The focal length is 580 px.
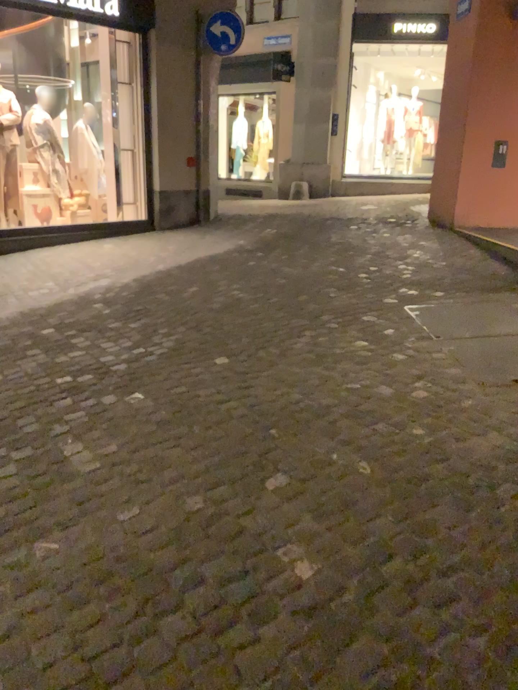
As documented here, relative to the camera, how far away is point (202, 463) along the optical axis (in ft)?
7.77

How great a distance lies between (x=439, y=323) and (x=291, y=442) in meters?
1.83

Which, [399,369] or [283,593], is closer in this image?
[283,593]

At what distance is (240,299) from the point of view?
15.4 ft

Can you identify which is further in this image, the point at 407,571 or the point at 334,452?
the point at 334,452

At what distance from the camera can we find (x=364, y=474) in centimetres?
223

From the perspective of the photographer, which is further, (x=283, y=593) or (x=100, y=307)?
(x=100, y=307)

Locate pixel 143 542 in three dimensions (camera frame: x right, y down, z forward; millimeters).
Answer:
(-385, 684, 1925)

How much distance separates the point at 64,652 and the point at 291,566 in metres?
0.68

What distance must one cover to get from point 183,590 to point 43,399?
1708 mm

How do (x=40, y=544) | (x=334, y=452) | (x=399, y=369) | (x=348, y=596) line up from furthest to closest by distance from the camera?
(x=399, y=369), (x=334, y=452), (x=40, y=544), (x=348, y=596)

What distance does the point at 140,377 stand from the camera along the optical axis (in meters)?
3.27

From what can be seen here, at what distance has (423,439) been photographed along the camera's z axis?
8.11 feet

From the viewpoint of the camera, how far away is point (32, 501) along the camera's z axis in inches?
86.4

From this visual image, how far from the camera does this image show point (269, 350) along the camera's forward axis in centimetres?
356

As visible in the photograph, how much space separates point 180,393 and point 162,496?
35.8 inches

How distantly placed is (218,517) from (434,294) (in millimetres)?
3068

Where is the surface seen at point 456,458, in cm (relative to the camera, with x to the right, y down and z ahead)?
(80, 49, 232)

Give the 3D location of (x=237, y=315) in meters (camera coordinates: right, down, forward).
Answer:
(-0.15, -0.16, 4.29)

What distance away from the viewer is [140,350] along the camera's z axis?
3.69m

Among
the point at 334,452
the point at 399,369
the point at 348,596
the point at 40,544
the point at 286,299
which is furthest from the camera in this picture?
the point at 286,299

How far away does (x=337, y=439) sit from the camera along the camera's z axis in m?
2.50

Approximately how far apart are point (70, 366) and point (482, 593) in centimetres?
263
